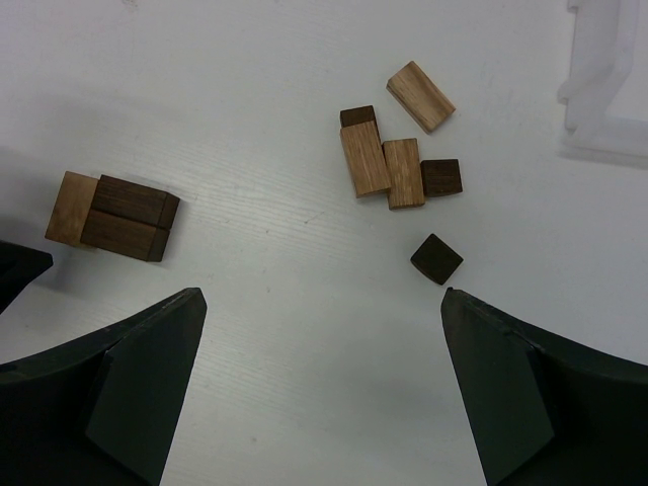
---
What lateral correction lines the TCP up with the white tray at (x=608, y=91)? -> right: 22cm
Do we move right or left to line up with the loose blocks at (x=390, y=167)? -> right
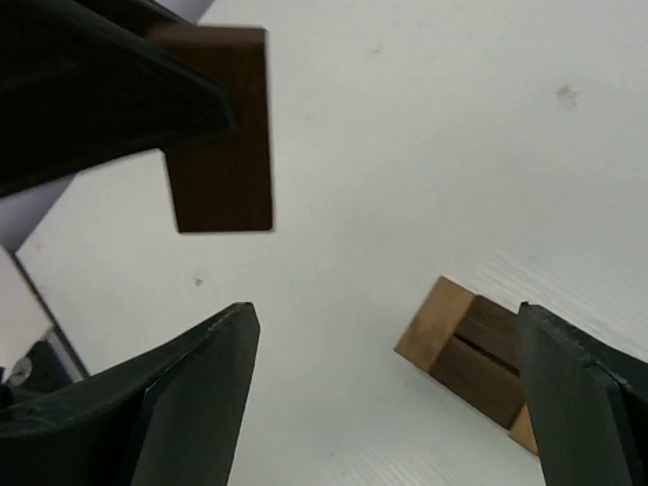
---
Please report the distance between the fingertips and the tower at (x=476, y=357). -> roughly 20cm
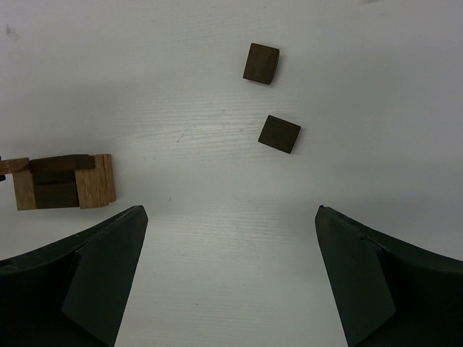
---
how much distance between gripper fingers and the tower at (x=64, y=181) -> roughly 26cm
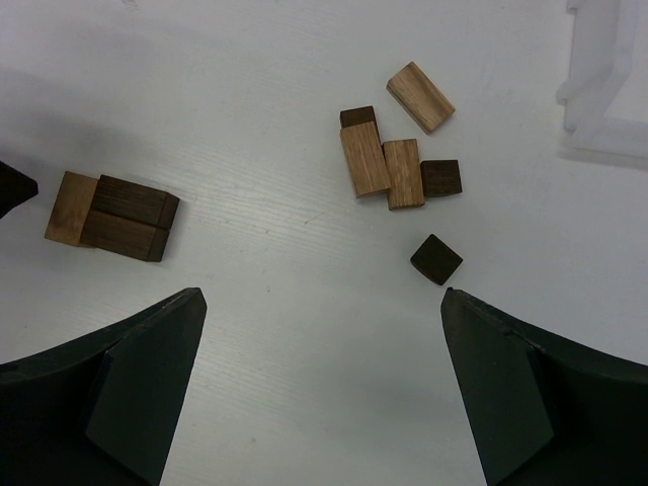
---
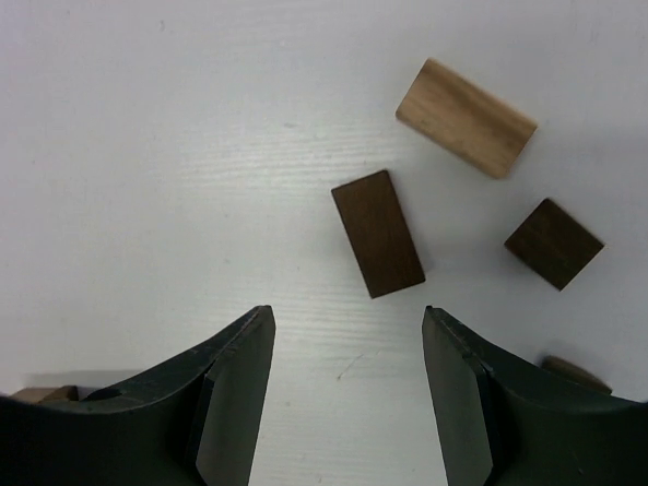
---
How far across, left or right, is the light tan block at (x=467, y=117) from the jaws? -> right: 5cm
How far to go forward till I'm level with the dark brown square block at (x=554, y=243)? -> roughly 5cm
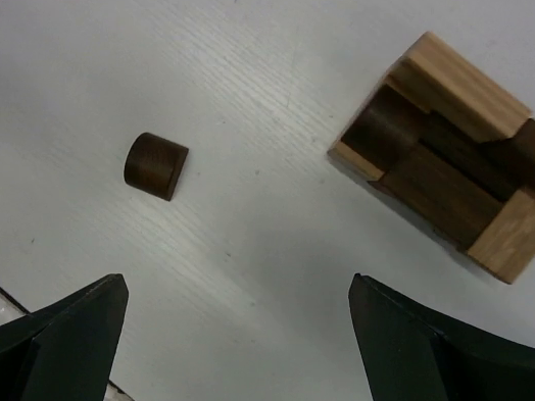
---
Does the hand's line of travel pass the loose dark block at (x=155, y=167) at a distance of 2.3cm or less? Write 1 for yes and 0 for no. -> 0
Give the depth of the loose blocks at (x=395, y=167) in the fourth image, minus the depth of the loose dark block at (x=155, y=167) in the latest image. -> 11cm
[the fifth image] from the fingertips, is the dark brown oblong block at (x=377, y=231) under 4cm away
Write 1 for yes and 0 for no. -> 0
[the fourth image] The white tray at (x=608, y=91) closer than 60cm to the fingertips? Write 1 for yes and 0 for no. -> 1
